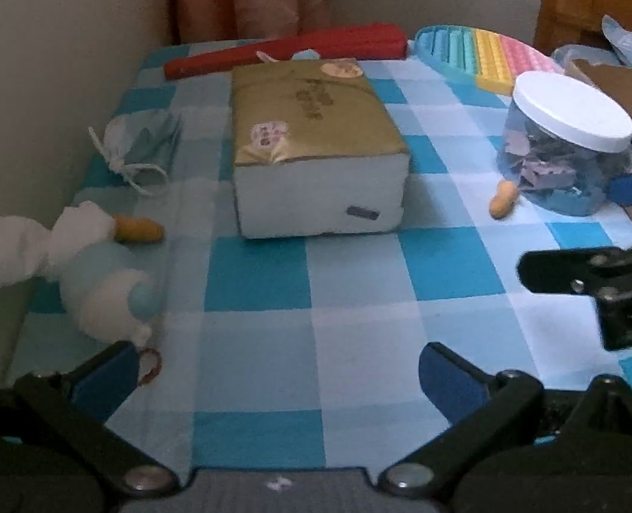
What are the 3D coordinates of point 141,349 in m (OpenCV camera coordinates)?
(-0.082, 0.045, 0.197)

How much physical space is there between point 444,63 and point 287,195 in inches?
12.19

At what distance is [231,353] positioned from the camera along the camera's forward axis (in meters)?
0.201

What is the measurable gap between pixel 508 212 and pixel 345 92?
0.133 meters

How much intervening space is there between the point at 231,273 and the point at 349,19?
1060 millimetres

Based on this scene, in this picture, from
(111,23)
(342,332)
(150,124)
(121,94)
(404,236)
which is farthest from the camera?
(121,94)

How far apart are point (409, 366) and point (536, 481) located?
0.482ft

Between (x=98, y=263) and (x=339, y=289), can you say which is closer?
(x=98, y=263)

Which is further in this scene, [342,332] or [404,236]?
[404,236]

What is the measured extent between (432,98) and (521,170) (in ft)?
0.469

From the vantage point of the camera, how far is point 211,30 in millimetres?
588

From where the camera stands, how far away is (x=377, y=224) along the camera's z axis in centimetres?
25.4

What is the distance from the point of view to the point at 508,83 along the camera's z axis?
412 millimetres

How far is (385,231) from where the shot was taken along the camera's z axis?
10.18 inches

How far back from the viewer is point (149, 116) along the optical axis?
29.7cm

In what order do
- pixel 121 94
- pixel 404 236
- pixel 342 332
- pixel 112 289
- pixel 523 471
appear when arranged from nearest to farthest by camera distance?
pixel 523 471 < pixel 112 289 < pixel 342 332 < pixel 404 236 < pixel 121 94

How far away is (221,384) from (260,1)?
1.655 feet

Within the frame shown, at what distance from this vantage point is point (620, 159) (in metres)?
0.256

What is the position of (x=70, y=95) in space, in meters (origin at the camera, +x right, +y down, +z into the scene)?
(-0.176, -0.116, 0.272)

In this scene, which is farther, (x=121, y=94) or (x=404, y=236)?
(x=121, y=94)

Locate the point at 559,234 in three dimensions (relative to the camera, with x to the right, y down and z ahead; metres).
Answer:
(0.163, -0.013, 0.266)

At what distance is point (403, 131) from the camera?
34.6cm

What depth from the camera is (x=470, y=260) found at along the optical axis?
0.812 feet
